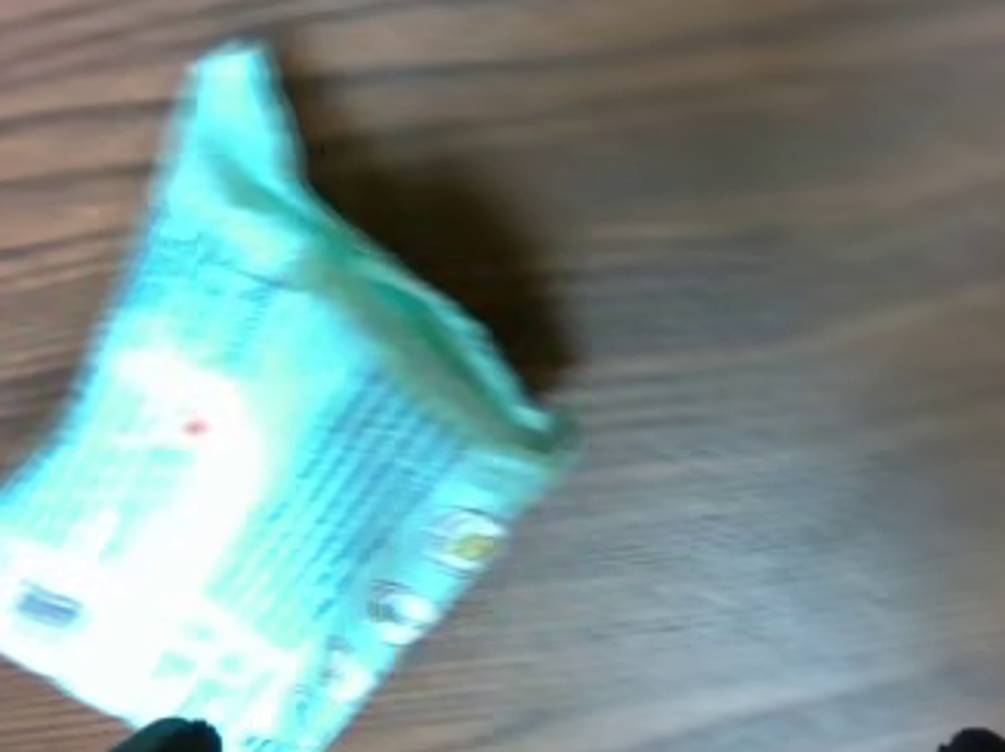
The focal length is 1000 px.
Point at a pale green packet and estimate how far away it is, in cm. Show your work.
Location: (260, 506)
Endpoints: (96, 340), (479, 569)
Size in pixels = sqrt((479 - 96)^2 + (569 - 340)^2) = 446 px
Physical size ≈ 6.9 cm
Depth = focal length * physical size / size in pixels = 1000 * 6.9 / 446 = 15.5 cm
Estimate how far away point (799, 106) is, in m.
0.15
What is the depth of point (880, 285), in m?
0.16
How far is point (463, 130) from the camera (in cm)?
15.3
